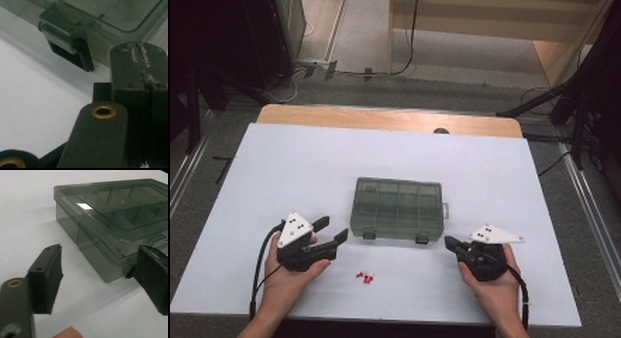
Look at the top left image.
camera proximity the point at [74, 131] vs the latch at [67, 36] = point at [74, 131]
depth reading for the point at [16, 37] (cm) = 18.2
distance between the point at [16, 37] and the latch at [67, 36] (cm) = 6.1
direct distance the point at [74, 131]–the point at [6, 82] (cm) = 10.6
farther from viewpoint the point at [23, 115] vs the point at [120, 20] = point at [23, 115]
